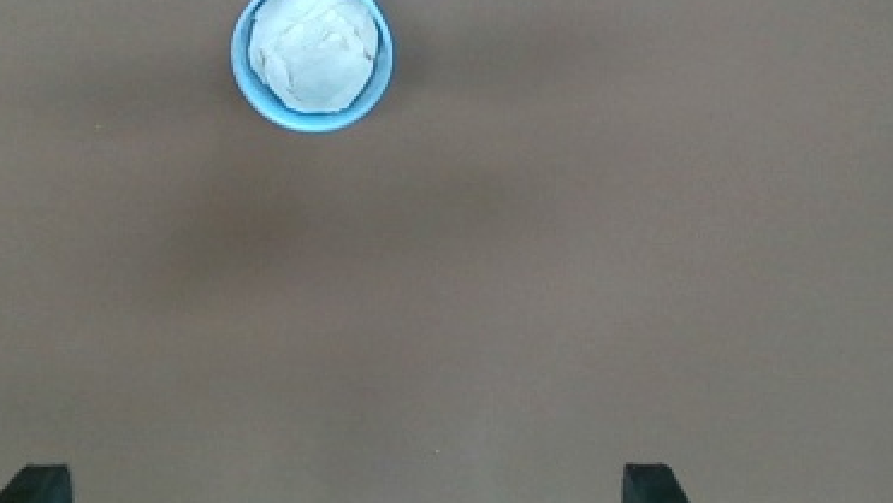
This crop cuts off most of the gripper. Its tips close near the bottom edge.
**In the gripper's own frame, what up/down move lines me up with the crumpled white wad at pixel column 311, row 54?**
7.5 centimetres up

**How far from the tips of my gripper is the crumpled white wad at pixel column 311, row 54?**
34.9 centimetres

